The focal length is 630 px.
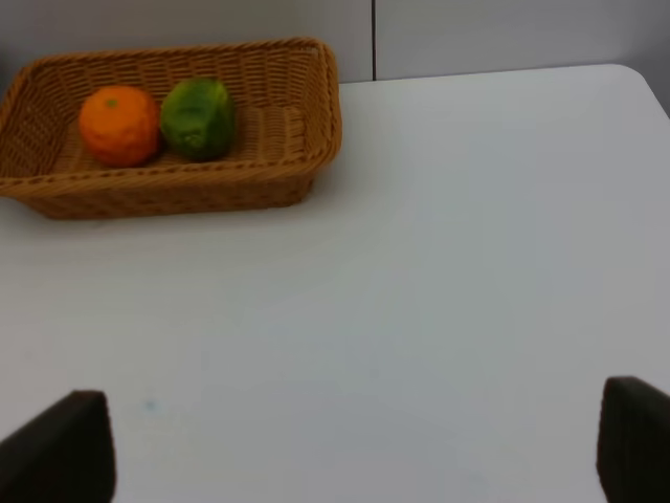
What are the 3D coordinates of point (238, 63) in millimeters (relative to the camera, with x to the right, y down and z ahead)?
(-91, -184, 608)

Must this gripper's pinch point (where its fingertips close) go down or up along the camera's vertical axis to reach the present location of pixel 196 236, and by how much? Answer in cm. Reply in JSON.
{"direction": "up", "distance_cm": 4.7}

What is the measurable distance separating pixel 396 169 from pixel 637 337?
0.240m

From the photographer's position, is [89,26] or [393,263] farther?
[89,26]

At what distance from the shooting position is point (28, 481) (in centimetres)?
9.1

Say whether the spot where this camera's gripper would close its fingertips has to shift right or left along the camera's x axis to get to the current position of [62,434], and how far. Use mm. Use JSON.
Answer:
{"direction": "left", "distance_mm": 47}

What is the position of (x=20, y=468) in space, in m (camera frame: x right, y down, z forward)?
(-0.044, 0.030, 0.090)

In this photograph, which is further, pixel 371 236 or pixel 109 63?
pixel 109 63

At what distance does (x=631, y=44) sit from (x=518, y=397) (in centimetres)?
43.6

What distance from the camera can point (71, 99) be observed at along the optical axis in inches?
24.56

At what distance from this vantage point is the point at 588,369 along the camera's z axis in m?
0.415

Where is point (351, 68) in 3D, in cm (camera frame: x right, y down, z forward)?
(1.9, -19.5, 66.0)

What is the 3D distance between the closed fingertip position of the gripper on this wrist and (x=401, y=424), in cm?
28.5

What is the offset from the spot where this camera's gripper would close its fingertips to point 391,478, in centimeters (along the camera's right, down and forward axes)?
(2.9, 9.9, 25.1)

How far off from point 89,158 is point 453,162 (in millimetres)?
335

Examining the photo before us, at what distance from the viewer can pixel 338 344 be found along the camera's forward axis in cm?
43.6

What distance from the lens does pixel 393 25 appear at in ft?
2.053

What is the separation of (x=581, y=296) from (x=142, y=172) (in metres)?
0.335

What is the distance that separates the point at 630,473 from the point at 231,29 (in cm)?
59.6

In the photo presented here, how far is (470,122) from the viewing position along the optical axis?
609 millimetres

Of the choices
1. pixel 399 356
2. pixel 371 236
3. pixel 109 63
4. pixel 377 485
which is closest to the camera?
pixel 377 485

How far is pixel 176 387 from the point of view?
422 mm

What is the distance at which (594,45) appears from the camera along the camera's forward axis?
2.131ft

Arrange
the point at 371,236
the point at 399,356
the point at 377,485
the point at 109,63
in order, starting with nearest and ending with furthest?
the point at 377,485 → the point at 399,356 → the point at 371,236 → the point at 109,63

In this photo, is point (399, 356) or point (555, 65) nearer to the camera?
point (399, 356)

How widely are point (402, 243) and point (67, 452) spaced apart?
412mm

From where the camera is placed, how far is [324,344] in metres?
0.437
